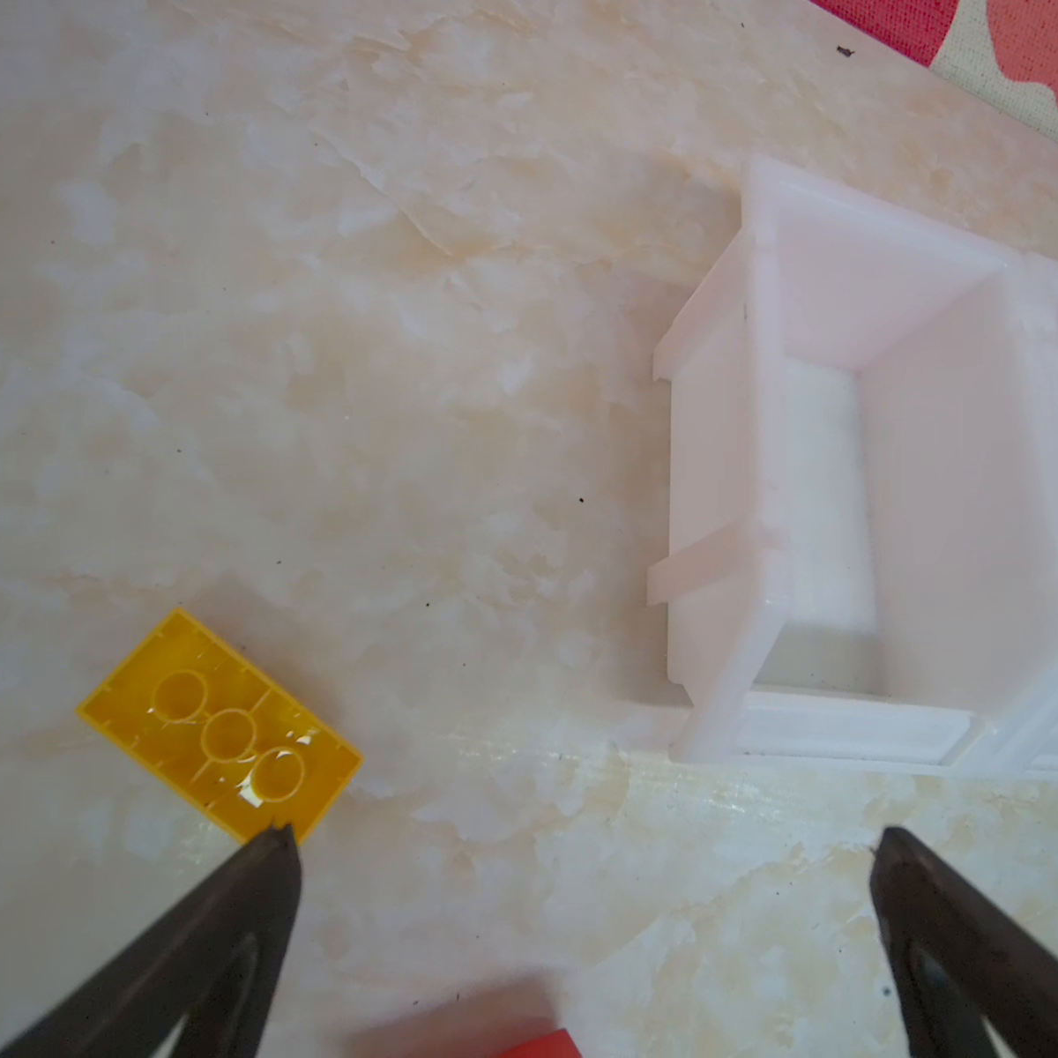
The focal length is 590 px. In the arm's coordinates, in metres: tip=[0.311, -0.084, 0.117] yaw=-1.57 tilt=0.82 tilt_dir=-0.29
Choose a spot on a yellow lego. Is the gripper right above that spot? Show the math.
Yellow lego: at (187, 707)
Where the gripper would land: (480, 792)
Offset right in the picture: about -0.081 m
Offset up in the picture: about 0.024 m
Picture right, in the arm's axes = (cos(yaw), sin(yaw)) = (cos(-1.57), sin(-1.57)) = (0.001, -1.000)
Picture up, in the arm's axes = (-sin(yaw), cos(yaw)) = (1.000, 0.001)
Move = offset right * picture right + offset up * picture up = -0.081 * (0.001, -1.000) + 0.024 * (1.000, 0.001) = (0.024, 0.081) m
New position = tip + move = (0.311, -0.084) + (0.024, 0.081) = (0.335, -0.003) m
Distance to move = sqrt(0.024^2 + 0.081^2) = 0.084 m
Lined up (within 0.02 m)? 0.084 >= 0.02, so no
